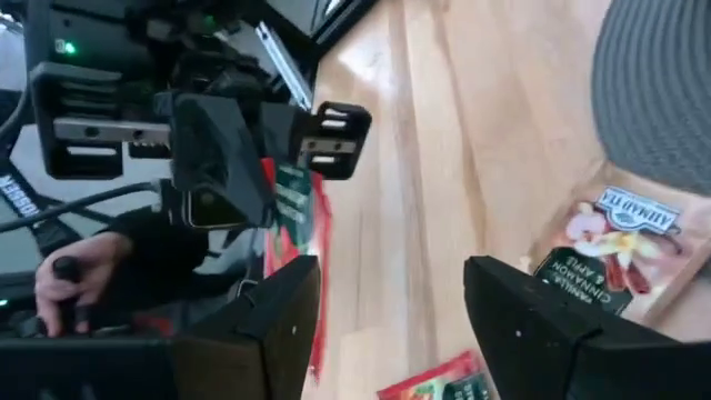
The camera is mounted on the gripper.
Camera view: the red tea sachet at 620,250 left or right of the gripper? Going by the photo, right.
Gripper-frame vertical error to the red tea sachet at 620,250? You'd move 2.4 cm down.
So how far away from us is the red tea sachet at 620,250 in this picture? Roughly 16.8 cm.
